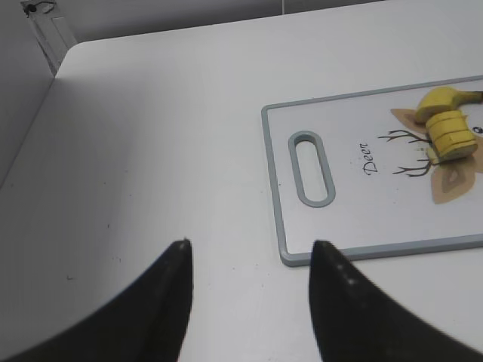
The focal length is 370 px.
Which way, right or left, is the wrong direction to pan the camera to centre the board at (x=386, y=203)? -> Left.
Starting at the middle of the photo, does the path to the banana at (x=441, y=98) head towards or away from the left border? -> Away from.
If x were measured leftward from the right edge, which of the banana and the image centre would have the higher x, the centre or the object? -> The centre.
